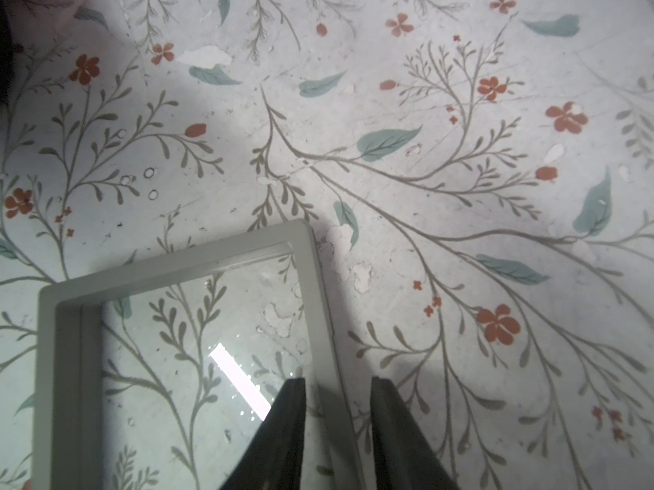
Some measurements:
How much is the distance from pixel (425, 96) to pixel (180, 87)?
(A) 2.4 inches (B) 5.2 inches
B
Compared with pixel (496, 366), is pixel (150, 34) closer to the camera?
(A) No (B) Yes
A
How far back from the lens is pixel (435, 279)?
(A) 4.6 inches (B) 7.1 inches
A
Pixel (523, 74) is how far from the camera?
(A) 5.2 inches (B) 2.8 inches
A
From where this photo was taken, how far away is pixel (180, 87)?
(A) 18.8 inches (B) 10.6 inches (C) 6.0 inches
C
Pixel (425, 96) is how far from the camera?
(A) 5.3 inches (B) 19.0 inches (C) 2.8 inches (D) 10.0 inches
A
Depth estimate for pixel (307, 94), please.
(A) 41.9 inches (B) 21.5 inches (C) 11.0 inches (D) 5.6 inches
D
